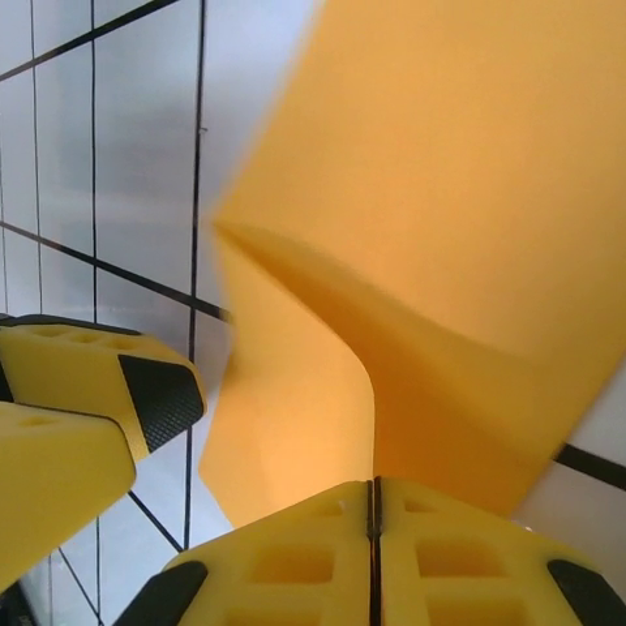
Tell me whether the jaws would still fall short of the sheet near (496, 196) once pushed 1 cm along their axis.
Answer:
Yes
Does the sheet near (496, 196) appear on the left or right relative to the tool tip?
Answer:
right
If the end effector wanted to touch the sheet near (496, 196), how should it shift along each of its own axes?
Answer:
2.1 cm to the right, 5.1 cm up, 2.4 cm forward
